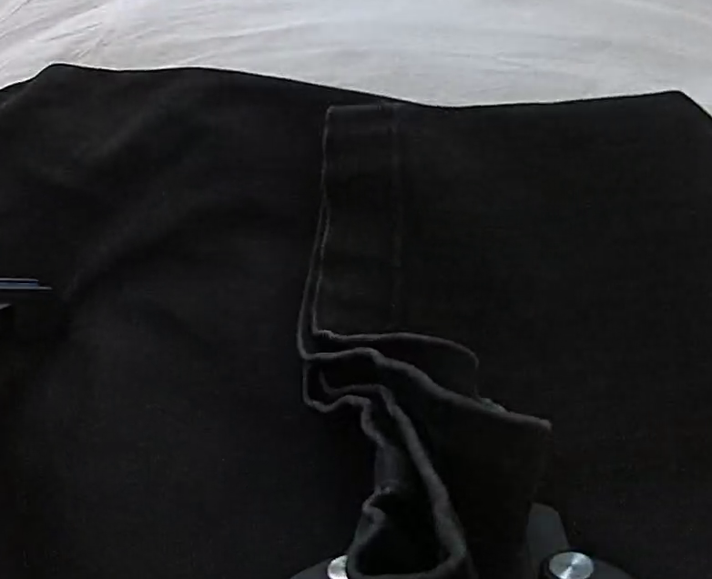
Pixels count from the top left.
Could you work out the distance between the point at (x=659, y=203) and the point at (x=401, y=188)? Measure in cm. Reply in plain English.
The straight-line distance between the point at (x=659, y=203) and the point at (x=401, y=188) is 8.8 cm.
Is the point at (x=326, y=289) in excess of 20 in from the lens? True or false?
False
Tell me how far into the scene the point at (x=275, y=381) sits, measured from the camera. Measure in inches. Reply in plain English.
In camera coordinates, the point at (x=275, y=381) has a depth of 5.7 in.
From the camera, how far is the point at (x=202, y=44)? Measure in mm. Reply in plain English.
The z-distance from the camera to the point at (x=202, y=44) is 281 mm.
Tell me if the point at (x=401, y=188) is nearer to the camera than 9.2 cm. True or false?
False
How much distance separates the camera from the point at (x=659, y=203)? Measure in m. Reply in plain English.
From the lens, the point at (x=659, y=203) is about 0.166 m away.
